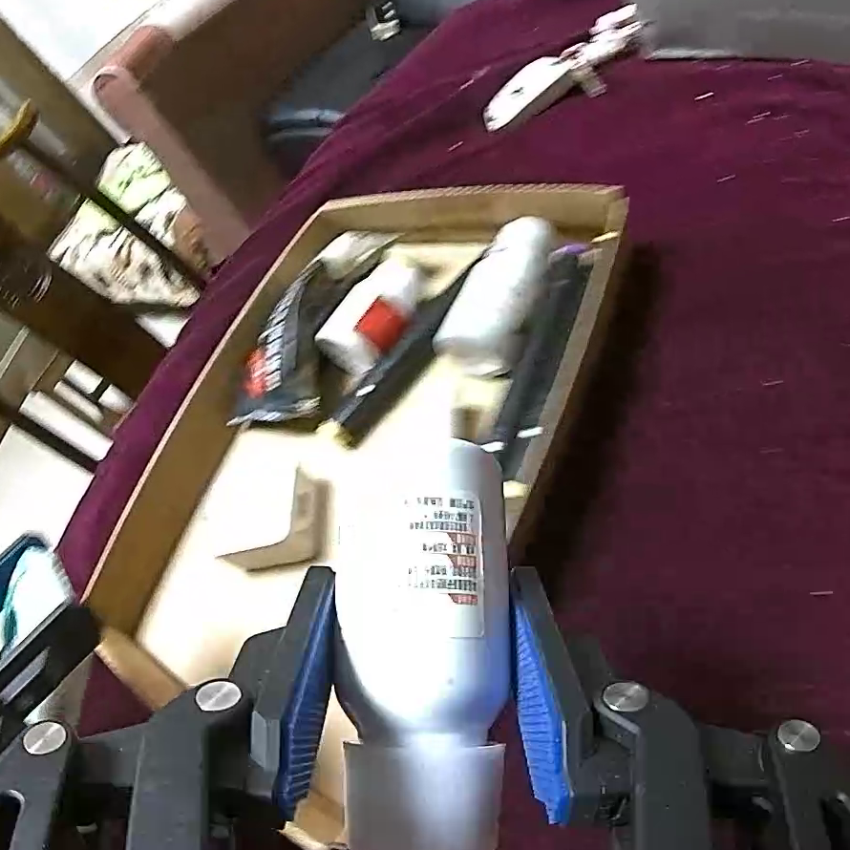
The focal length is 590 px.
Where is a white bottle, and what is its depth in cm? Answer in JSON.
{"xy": [423, 577], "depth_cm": 9.8}
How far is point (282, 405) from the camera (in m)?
0.292
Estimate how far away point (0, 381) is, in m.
2.503
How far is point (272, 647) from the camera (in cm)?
9.2
